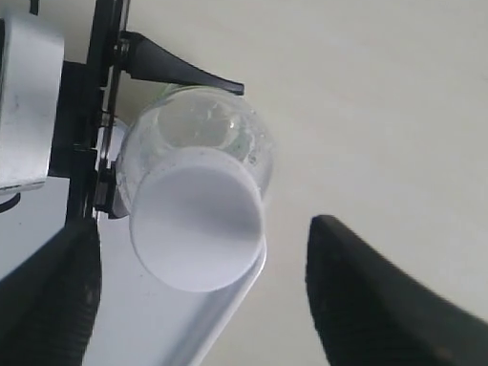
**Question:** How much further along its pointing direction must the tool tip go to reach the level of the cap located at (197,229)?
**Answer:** 1.3 cm

